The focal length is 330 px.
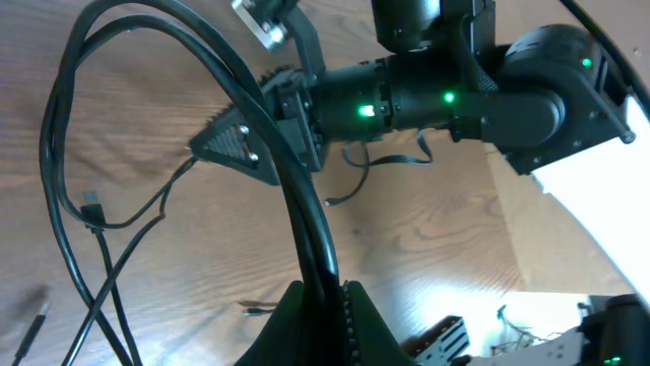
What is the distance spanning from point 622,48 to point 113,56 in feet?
3.105

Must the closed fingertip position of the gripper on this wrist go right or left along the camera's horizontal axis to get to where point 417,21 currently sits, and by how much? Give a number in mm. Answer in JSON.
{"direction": "right", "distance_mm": 55}

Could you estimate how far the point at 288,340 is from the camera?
6.3cm

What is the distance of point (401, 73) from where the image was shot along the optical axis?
0.220 m

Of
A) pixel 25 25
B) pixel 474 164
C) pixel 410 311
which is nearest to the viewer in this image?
pixel 25 25

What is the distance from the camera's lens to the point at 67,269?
33.4cm

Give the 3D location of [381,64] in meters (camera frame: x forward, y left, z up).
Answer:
(0.232, -0.038, 0.084)

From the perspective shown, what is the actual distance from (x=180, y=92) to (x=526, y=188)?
87.6 centimetres

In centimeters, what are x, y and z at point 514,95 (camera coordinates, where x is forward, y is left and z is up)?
(17.7, -10.1, 4.8)

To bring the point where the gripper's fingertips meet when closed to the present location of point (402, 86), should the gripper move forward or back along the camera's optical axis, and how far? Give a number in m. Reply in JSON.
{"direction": "forward", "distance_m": 0.125}

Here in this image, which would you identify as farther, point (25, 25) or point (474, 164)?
point (474, 164)

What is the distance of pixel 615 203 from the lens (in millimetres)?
196

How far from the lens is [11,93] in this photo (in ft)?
1.107

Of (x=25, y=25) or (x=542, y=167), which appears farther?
(x=25, y=25)

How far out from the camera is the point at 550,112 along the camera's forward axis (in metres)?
0.171

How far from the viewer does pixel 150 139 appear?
410 mm

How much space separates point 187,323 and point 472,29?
41.3cm

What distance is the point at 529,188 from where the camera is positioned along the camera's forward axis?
887 millimetres

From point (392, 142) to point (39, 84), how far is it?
1.871 feet

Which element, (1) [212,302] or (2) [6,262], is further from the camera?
(1) [212,302]

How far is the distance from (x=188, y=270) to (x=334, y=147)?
31.8 cm

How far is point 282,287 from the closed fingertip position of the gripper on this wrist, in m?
0.405

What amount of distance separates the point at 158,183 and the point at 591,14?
0.931 m

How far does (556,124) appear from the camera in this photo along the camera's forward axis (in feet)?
0.570

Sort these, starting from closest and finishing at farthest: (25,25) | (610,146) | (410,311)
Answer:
(610,146) → (25,25) → (410,311)

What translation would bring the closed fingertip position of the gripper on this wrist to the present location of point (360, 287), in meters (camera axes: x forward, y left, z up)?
(-0.008, -0.010, 0.006)

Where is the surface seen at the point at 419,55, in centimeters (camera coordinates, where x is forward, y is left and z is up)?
(21.7, -6.1, 8.5)
